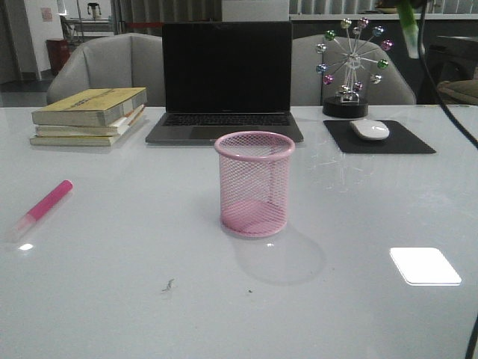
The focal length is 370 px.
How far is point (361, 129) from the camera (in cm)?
69.9
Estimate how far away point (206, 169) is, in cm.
59.2
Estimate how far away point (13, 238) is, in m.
0.410
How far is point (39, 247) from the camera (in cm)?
39.8
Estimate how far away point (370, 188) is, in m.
0.524
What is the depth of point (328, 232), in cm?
42.3
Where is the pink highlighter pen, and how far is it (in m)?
(47, 203), 0.461 m
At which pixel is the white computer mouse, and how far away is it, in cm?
(370, 129), 69.2 cm
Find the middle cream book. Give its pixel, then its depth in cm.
(116, 127), 69.6 cm
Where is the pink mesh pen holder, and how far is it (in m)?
(255, 165), 0.379 m
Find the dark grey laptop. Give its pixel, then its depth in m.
(219, 78), 0.871 m
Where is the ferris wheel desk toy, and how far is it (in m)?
(363, 47), 1.111 m
